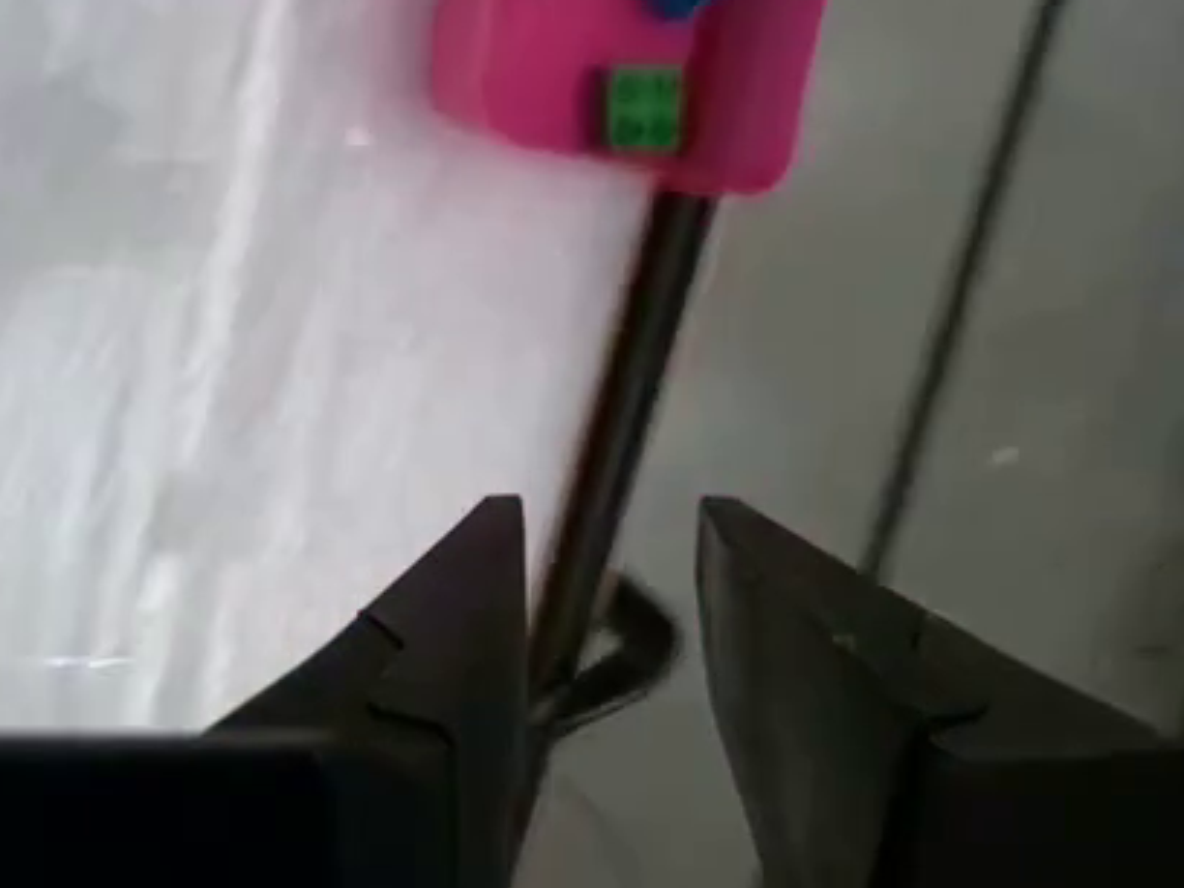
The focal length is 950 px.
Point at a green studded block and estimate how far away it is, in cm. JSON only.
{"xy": [645, 85], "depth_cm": 35.9}
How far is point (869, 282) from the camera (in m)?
1.588
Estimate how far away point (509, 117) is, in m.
0.361
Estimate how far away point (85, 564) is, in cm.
33.3
